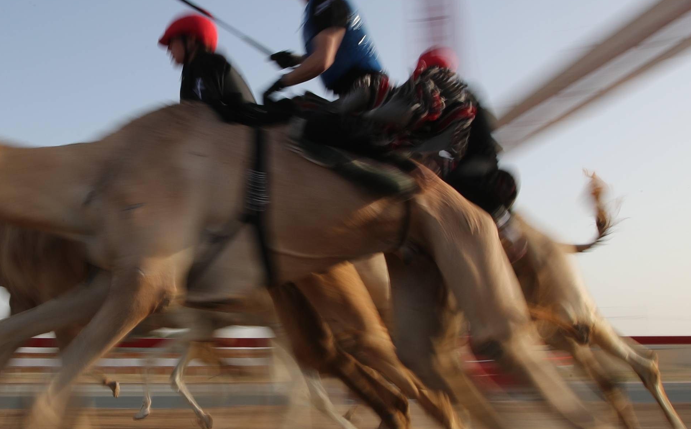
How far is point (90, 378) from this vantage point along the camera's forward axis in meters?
8.82

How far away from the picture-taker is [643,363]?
7.03 m

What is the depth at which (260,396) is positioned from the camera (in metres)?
15.2

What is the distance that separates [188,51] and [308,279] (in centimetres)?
143

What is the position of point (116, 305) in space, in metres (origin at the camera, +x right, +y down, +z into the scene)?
(-0.88, 0.35, 3.46)

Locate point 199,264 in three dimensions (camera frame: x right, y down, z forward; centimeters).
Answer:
(-62, 21, 387)

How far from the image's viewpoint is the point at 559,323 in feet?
20.6

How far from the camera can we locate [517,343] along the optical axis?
4.06 metres

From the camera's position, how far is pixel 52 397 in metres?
3.36

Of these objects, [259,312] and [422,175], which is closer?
[422,175]

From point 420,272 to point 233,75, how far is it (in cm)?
137

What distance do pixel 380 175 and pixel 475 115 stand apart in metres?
1.14

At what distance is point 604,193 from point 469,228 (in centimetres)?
360

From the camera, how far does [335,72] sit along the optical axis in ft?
14.6

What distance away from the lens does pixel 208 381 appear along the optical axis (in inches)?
486

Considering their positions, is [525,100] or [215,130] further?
[525,100]

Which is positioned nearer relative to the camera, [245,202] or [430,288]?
[245,202]

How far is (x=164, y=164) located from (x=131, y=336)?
618 cm

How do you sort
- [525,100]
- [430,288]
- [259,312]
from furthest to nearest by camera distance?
[525,100] > [259,312] > [430,288]

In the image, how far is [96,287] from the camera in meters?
3.98

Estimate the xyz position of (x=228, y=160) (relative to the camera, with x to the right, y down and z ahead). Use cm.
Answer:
(-50, -23, 391)

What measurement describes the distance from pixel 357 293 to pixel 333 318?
0.21m

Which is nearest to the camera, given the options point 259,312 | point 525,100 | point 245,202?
point 245,202
